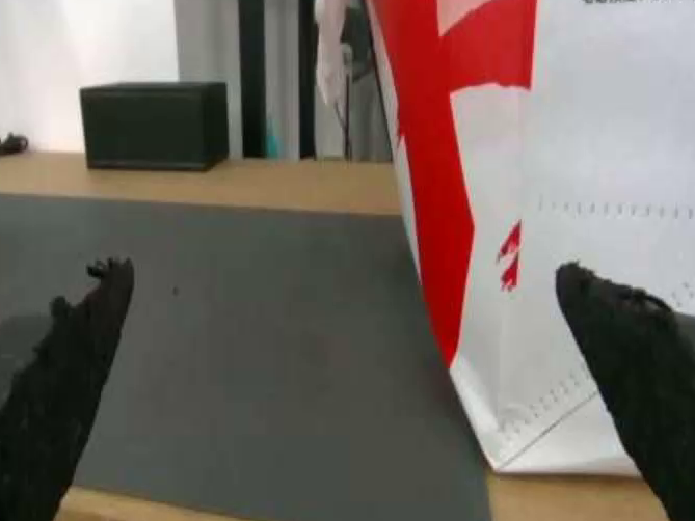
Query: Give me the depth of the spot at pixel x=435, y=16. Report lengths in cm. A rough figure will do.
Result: 22
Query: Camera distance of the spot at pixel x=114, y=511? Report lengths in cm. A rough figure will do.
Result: 22
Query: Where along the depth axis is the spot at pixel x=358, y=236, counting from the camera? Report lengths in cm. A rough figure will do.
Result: 53
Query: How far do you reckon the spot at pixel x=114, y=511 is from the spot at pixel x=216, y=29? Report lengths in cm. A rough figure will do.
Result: 89
